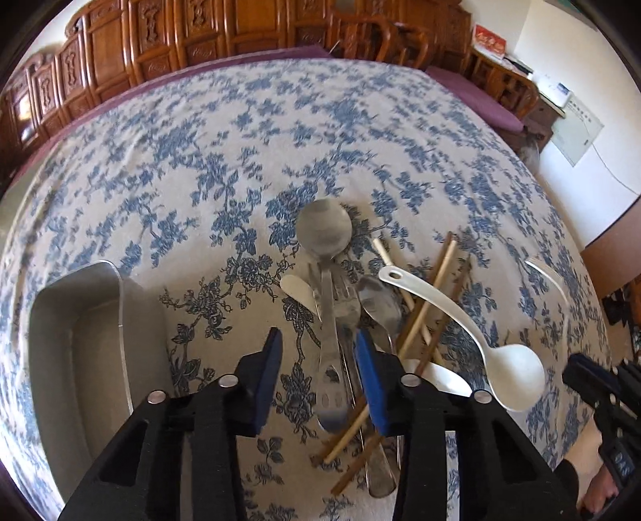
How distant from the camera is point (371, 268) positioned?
0.18 metres

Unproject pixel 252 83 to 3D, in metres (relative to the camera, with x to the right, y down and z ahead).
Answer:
(-0.115, -0.323, 0.319)

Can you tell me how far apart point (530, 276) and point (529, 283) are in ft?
0.04

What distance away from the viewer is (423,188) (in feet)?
0.75

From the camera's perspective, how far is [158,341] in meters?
0.13

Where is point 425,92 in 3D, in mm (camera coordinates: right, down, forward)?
(213, -364, 367)

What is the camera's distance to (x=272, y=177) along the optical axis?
0.707ft

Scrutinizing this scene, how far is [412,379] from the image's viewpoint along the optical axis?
75mm

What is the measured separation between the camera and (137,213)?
0.623ft

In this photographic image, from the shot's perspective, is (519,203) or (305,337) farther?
(519,203)

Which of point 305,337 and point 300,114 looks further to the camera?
point 300,114

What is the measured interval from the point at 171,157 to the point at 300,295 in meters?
0.23

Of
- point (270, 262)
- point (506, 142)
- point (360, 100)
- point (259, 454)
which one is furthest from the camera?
point (506, 142)

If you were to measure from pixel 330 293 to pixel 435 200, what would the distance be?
0.495 feet

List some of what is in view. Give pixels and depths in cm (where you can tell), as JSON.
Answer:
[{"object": "white plastic ladle", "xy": [509, 374], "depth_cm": 14.1}, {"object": "grey rectangular metal tray", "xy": [76, 320]}, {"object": "metal fork", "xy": [345, 296], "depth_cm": 16.4}]

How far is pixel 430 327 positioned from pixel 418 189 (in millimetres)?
140

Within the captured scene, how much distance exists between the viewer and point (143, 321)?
0.12m

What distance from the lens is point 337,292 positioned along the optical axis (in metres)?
0.17
